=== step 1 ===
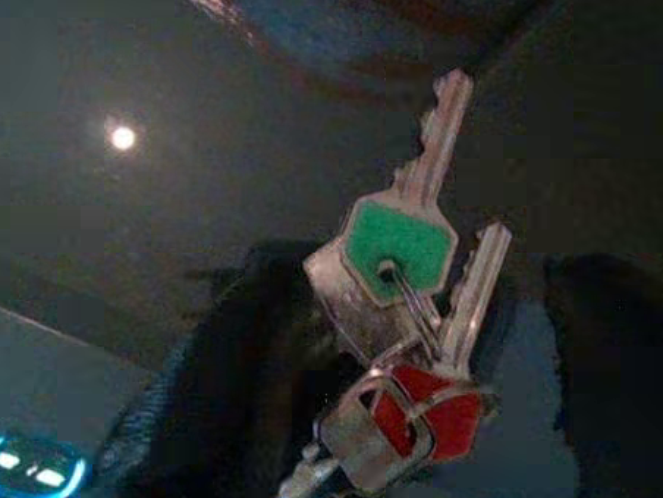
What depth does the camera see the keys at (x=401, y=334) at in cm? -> 10.5
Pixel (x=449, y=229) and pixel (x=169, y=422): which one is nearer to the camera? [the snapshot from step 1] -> pixel (x=169, y=422)
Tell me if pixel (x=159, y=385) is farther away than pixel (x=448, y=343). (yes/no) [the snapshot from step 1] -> no
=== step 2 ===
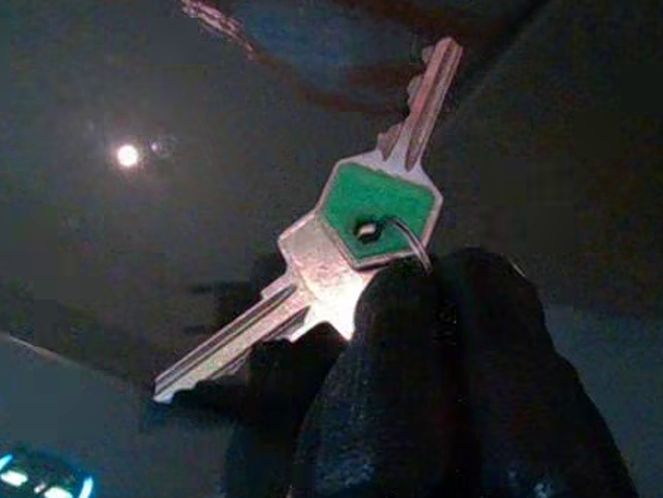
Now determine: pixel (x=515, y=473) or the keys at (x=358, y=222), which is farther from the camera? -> keys at (x=358, y=222)
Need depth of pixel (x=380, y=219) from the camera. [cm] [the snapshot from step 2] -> 10.6
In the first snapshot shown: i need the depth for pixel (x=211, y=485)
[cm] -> 6.4
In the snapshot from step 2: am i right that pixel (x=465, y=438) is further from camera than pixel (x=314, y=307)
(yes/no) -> no
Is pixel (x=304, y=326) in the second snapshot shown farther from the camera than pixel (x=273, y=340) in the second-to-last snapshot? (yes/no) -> yes
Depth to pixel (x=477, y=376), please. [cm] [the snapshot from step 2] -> 6.5
